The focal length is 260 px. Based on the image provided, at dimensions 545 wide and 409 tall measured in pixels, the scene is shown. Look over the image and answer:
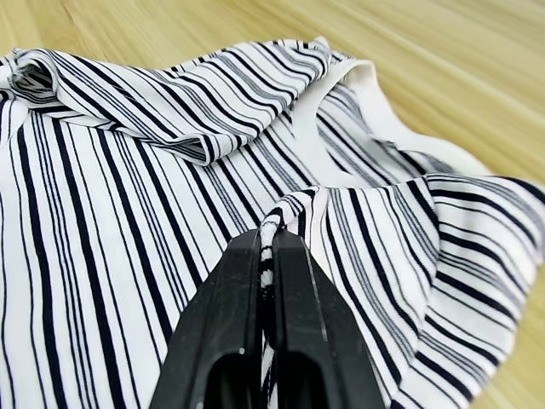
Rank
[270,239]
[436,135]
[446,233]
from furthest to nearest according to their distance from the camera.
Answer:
[436,135], [446,233], [270,239]

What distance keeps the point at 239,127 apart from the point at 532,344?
0.583 feet

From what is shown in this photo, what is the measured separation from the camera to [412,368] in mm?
96

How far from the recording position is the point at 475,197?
113 mm

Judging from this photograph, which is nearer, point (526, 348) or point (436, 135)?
point (526, 348)

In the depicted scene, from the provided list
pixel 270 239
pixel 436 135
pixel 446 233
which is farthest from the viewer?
pixel 436 135

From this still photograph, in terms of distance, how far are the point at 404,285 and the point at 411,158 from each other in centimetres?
7.7

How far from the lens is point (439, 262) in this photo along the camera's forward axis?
115 millimetres

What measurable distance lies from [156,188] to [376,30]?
0.908ft

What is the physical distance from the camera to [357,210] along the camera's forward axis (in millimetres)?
126

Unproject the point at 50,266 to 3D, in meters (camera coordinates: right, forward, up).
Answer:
(-0.097, 0.112, -0.021)

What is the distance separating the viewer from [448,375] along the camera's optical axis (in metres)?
0.095

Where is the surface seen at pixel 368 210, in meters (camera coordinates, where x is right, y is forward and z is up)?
(0.047, 0.126, 0.004)

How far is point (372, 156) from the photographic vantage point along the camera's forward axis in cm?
15.7

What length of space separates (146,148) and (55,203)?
5.4 cm

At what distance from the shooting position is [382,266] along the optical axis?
11.4cm

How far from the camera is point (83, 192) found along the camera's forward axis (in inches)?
5.24

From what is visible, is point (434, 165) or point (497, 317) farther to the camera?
point (434, 165)

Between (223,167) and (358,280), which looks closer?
(358,280)

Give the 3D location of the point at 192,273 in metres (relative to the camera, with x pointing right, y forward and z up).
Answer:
(-0.036, 0.115, -0.024)

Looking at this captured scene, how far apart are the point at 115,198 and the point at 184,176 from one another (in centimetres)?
3.6

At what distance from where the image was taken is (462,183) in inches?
4.67

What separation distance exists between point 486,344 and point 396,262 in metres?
0.043
